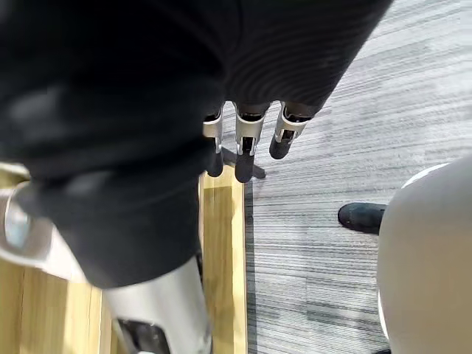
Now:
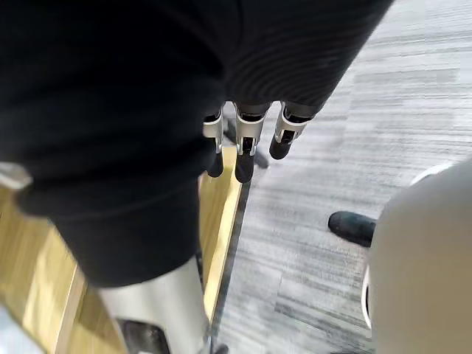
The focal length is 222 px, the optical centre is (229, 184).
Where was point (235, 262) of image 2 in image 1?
[256, 278]
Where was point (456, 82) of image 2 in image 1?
[431, 52]
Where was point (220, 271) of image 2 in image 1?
[243, 291]
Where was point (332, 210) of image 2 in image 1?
[338, 205]
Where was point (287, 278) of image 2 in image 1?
[311, 283]
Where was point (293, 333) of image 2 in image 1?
[333, 339]
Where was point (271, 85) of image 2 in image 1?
on the gripper
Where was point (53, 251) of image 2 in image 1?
[71, 315]
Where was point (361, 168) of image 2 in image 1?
[357, 157]
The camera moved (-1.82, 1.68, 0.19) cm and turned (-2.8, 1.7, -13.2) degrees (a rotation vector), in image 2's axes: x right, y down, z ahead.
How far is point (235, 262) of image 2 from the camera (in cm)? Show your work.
In image 1: (256, 278)
Lens distortion: small
With the camera's turn undone = (256, 278) rotated by (2.8, -1.7, 13.2) degrees = (228, 268)
Shift in x = 228 - 235 = -7 px, too small to triangulate
Depth ≈ 63.4 cm
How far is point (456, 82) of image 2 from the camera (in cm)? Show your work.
In image 1: (431, 52)
Lens distortion: too large to triangulate
Depth ≈ 47.9 cm
